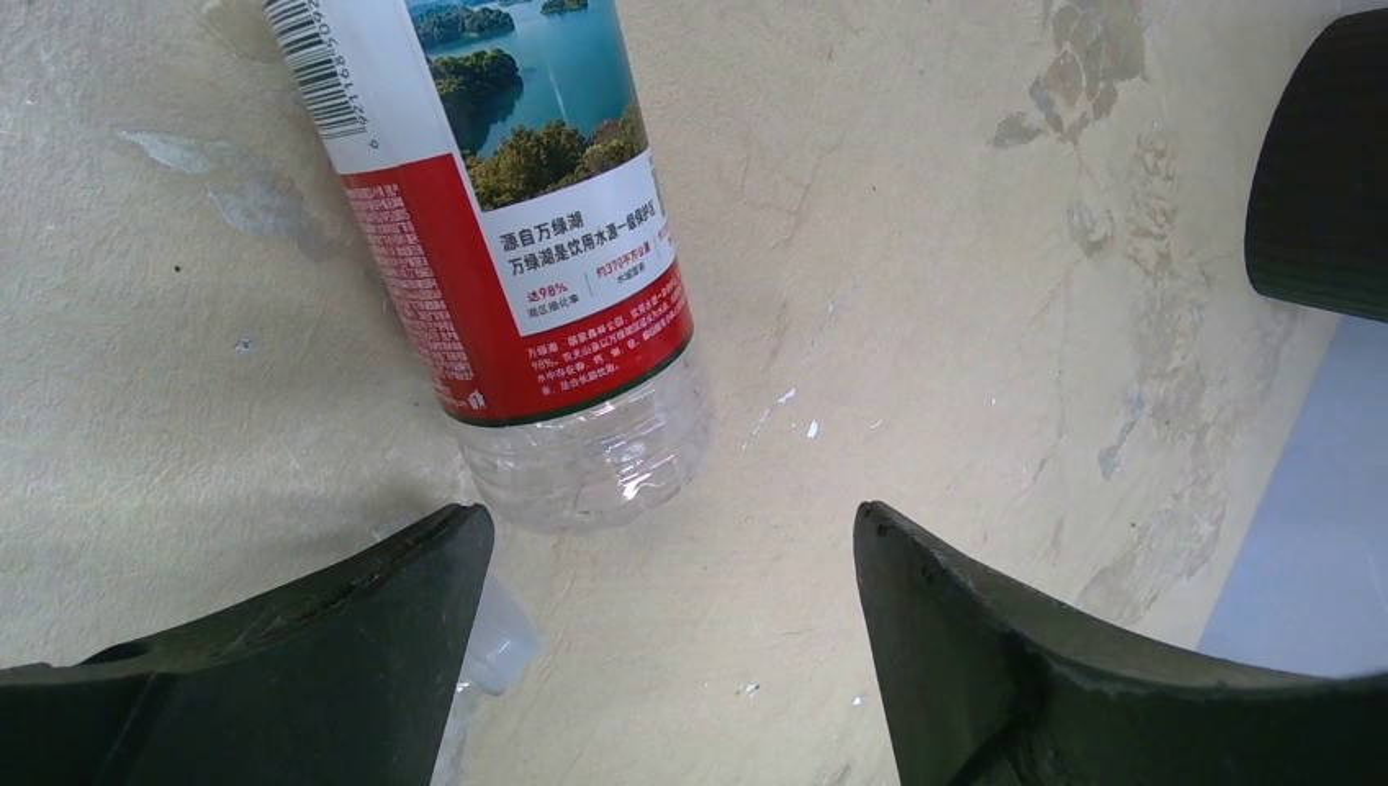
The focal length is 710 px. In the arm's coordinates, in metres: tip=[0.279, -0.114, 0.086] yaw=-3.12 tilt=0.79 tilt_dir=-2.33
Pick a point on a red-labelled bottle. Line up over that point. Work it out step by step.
Red-labelled bottle: at (526, 246)
Where the gripper would land: (637, 492)
Offset right in the picture ≈ -0.024 m
Offset up in the picture ≈ 0.056 m
Picture right, in the arm's axes = (cos(yaw), sin(yaw)) = (cos(-3.12), sin(-3.12)) = (-1.000, -0.022)
Picture up, in the arm's axes = (-sin(yaw), cos(yaw)) = (0.022, -1.000)
Move = offset right × picture right + offset up × picture up = -0.024 × (-1.000, -0.022) + 0.056 × (0.022, -1.000) = (0.025, -0.055) m
New position = tip + move = (0.279, -0.114) + (0.025, -0.055) = (0.304, -0.169) m
Distance to move = √(0.025² + (-0.055)²) = 0.060 m
Already lined up (within 0.02 m)? 0.060 ≥ 0.02, so no
